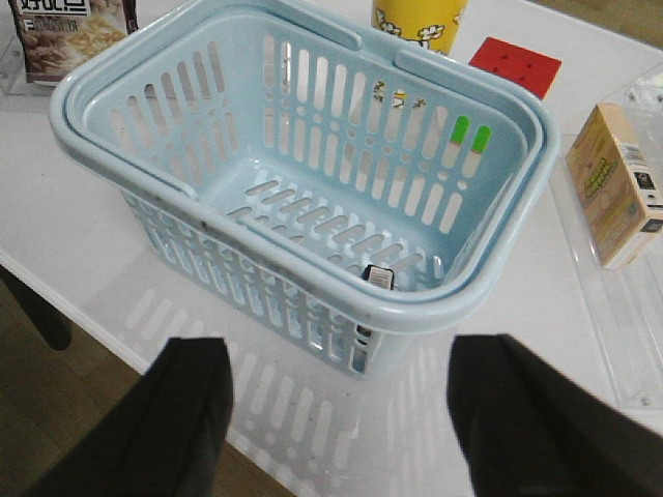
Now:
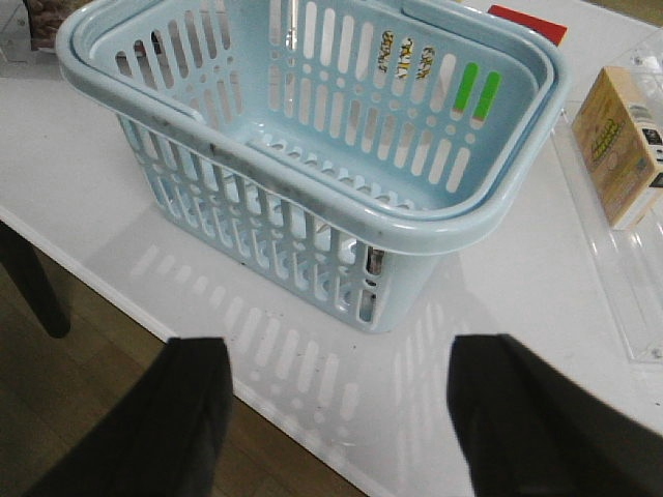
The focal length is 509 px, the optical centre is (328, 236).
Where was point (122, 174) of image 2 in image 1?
[119, 213]
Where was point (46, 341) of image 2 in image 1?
[47, 352]
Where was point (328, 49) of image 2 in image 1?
[322, 94]
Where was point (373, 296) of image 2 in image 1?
[365, 352]
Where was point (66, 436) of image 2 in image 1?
[68, 448]
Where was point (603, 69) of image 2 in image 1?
[597, 106]
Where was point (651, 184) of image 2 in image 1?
[642, 229]
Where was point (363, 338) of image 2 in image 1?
[356, 385]
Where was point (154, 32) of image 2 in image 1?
[147, 85]
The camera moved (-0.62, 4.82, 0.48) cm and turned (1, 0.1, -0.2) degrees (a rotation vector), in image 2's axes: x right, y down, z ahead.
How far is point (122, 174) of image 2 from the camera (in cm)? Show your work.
Same point in image 1: (119, 213)
Lens distortion: small
Corrected for the turn = (119, 213) rotated by (-1, -0.1, 0.2) degrees = (118, 221)
Parallax in y = 221 - 174 = 47 px
Pixels from centre = 221 - 236 = -15 px
Depth = (focal length * move down - pixels from centre * move ahead) / parallax = (509 * 4.82 - (-15) * 0.48) / 47 = (2453.38 - (-7.2)) / 47 = 2460.58 / 47 = 52.4 cm
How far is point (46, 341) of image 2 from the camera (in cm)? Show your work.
Same point in image 1: (47, 352)
Lens distortion: small
Corrected for the turn = (47, 352) rotated by (-1, -0.1, 0.2) degrees = (44, 361)
Parallax in y = 361 - 341 = 20 px
Pixels from centre = 361 - 236 = 125 px
Depth = (focal length * move down - pixels from centre * move ahead) / parallax = (509 * 4.82 - 125 * 0.48) / 20 = (2453.38 - 60) / 20 = 2393.38 / 20 = 119.7 cm
